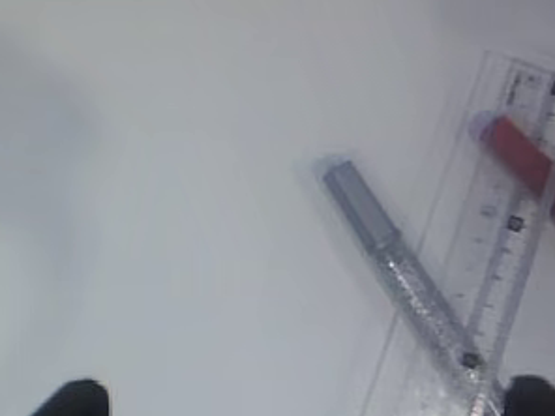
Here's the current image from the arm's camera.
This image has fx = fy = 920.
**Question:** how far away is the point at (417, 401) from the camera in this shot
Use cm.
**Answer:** 32.6 centimeters.

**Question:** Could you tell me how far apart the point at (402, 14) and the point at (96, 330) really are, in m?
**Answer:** 0.155 meters.

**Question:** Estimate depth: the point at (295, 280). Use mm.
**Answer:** 324 millimeters.

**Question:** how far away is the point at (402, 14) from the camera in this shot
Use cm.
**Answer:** 33.1 centimeters.

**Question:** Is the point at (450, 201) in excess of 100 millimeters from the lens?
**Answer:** Yes.

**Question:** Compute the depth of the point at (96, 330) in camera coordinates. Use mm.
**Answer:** 317 millimeters.

